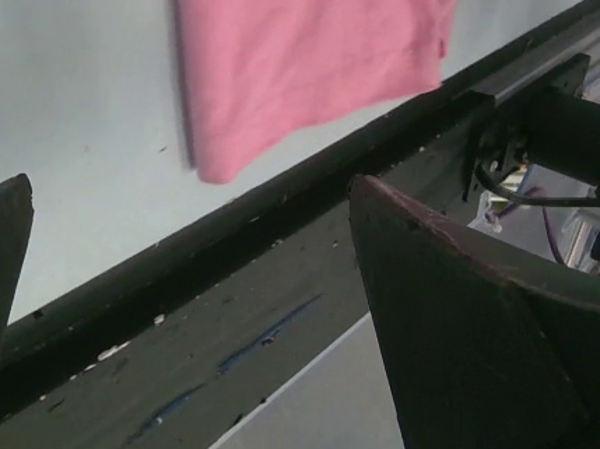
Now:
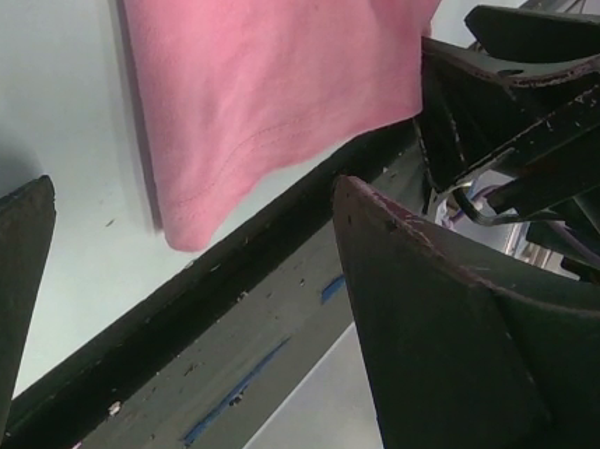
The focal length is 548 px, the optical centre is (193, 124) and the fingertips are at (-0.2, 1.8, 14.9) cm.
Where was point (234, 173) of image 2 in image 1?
[262, 123]
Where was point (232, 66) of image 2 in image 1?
[263, 26]
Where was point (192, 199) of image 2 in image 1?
[221, 136]
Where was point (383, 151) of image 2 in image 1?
[418, 130]
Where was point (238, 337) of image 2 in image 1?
[271, 282]
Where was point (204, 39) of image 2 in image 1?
[239, 0]
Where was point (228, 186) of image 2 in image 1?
[256, 133]
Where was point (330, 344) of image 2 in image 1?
[362, 314]
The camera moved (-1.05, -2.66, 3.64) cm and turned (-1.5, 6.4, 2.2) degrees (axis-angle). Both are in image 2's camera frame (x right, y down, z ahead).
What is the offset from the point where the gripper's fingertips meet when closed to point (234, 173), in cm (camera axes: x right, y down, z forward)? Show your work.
In image 1: (262, 123)
Lens distortion: small
Without the rotation = (262, 123) rotated by (1.5, -6.4, -2.2) degrees = (200, 107)
Disparity in y = 107 - 173 = -66 px
Pixels from centre = 107 - 124 = -17 px
Depth = (focal length * move down - pixels from centre * move ahead) / disparity = (548 * (-2.66) - (-17) * 3.64) / (-66) = (-1457.68 - (-61.88)) / (-66) = -1395.8 / (-66) = 21.1 cm
Right of the camera = (x - centre x) * depth / focal length = (234 - 193) * 21.1 / 548 = 1.6 cm
Down from the camera = (y - centre y) * depth / focal length = (173 - 124) * 21.1 / 548 = 1.9 cm
From the fingertips = (right, down, depth) - fingertips = (1.6, 1.9, 21.1) - (-0.2, 1.8, 14.9) = (1.8, 0.1, 6.2) cm
Would closing now pinch that exact spot? no
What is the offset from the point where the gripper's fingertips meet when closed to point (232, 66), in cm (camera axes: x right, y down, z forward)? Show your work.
In image 1: (263, 26)
Lens distortion: small
Without the rotation = (263, 26) rotated by (1.5, -6.4, -2.2) degrees = (198, 10)
Disparity in y = 10 - 66 = -56 px
Pixels from centre = 10 - 124 = -114 px
Depth = (focal length * move down - pixels from centre * move ahead) / disparity = (548 * (-2.66) - (-114) * 3.64) / (-56) = (-1457.68 - (-414.96)) / (-56) = -1042.72 / (-56) = 18.6 cm
Right of the camera = (x - centre x) * depth / focal length = (232 - 193) * 18.6 / 548 = 1.3 cm
Down from the camera = (y - centre y) * depth / focal length = (66 - 124) * 18.6 / 548 = -2.0 cm
From the fingertips = (right, down, depth) - fingertips = (1.3, -2.0, 18.6) - (-0.2, 1.8, 14.9) = (1.5, -3.8, 3.7) cm
Would closing now pinch that exact spot? no
